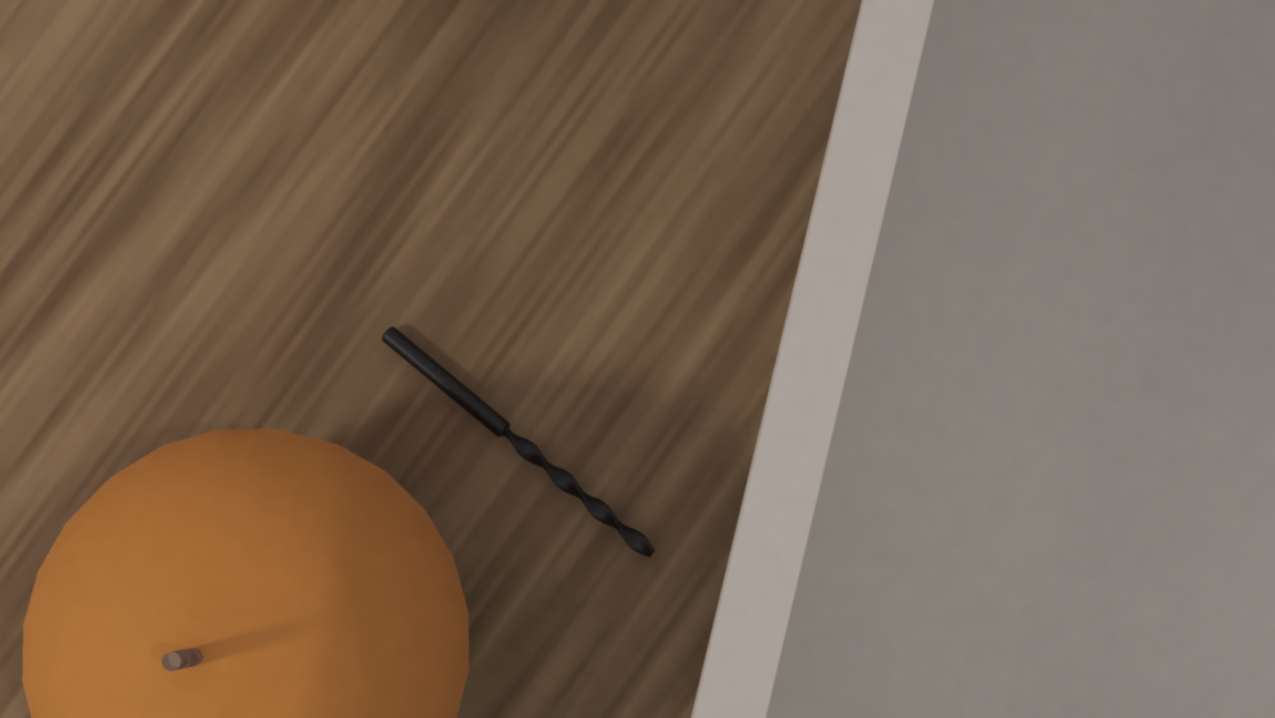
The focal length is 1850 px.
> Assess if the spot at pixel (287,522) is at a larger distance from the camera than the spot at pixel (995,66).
No
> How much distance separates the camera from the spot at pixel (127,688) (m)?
0.251
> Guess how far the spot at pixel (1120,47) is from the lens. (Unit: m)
0.311
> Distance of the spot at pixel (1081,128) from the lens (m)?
0.310
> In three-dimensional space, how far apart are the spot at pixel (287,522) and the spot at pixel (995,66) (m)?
0.141
